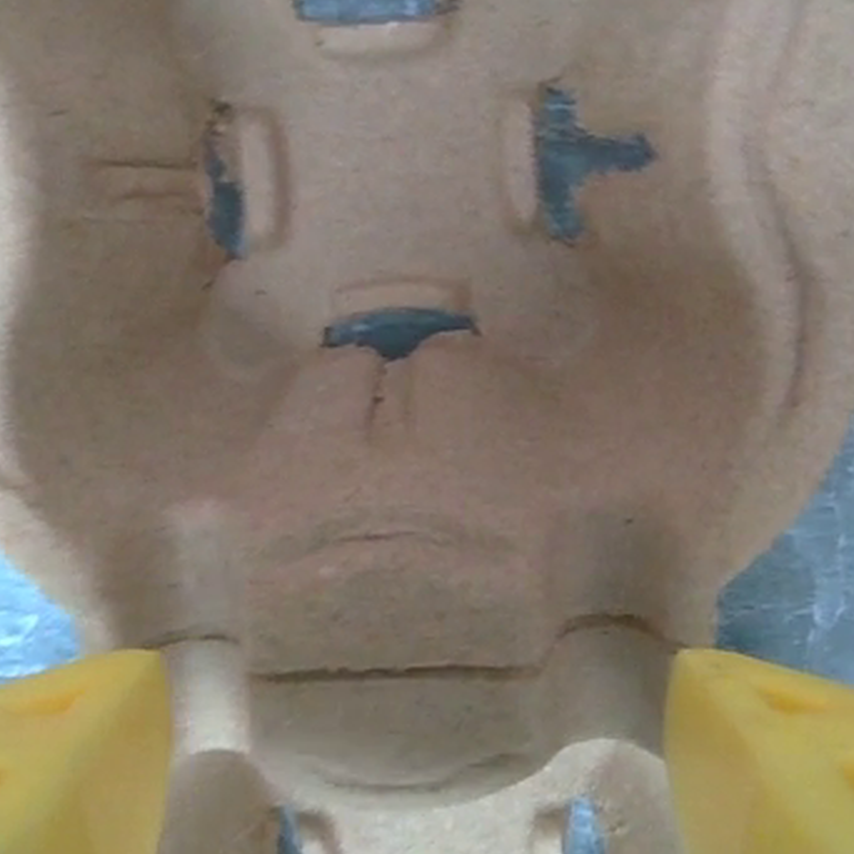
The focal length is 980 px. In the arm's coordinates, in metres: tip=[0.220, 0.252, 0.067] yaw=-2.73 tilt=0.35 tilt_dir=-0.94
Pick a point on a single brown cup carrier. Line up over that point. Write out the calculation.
Single brown cup carrier: at (368, 213)
Spot straight below the gripper: (423, 664)
Gap right in the image ≈ -0.011 m
Gap up in the image ≈ 0.046 m
Image right, in the arm's axes = (cos(yaw), sin(yaw)) = (cos(-2.73), sin(-2.73)) = (-0.916, -0.400)
Image up, in the arm's axes = (-sin(yaw), cos(yaw)) = (0.400, -0.916)
Move = gap right * image right + gap up * image up = -0.011 * (-0.916, -0.400) + 0.046 * (0.400, -0.916) = (0.028, -0.038) m
New position = tip + move = (0.220, 0.252) + (0.028, -0.038) = (0.248, 0.214) m
Length of the move = sqrt(0.028^2 + (-0.038)^2) = 0.047 m
Lined up before moving (within 0.02 m)? 0.047 >= 0.02, so no
